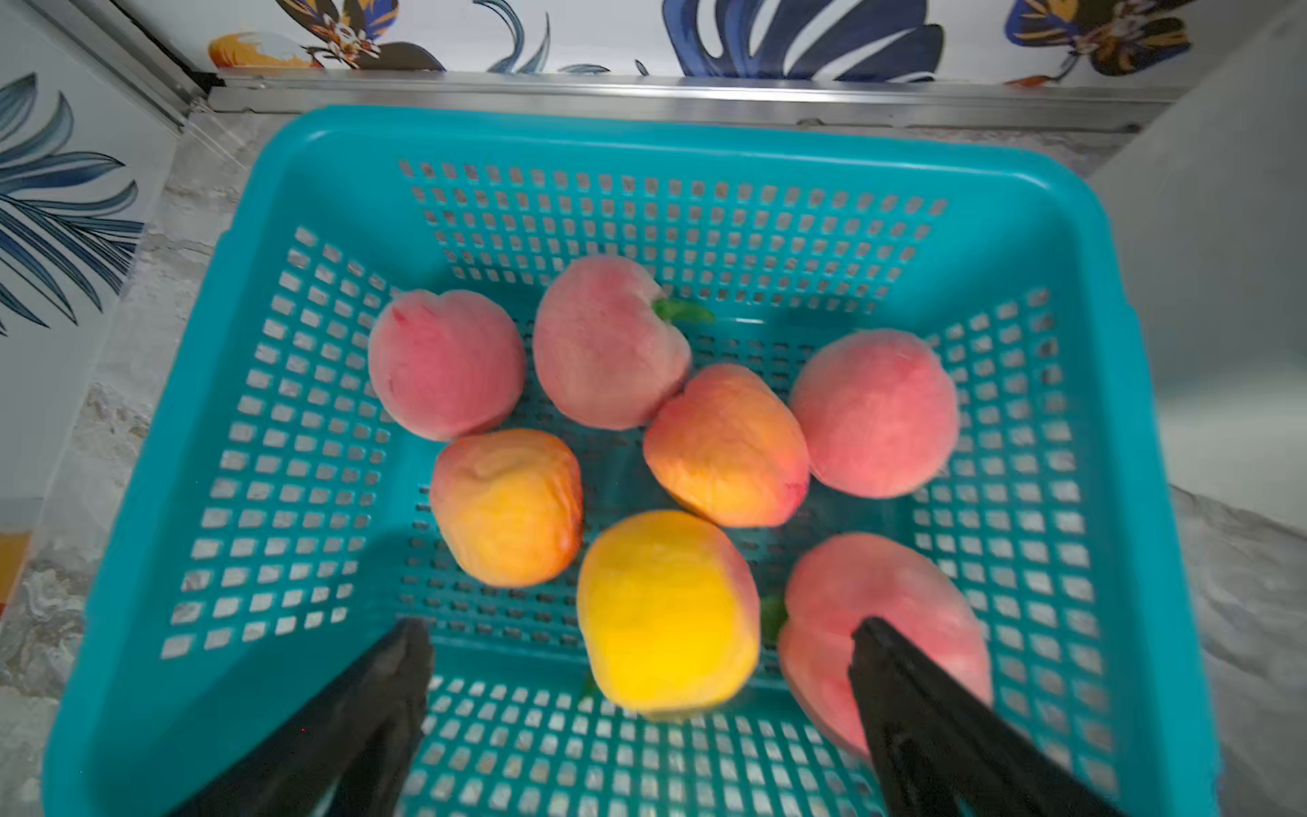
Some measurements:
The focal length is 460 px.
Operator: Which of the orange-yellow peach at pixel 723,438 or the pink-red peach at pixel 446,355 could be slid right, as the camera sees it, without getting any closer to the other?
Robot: the orange-yellow peach
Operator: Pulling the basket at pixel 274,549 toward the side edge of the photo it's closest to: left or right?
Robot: left
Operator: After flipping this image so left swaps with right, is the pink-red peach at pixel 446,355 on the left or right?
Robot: right
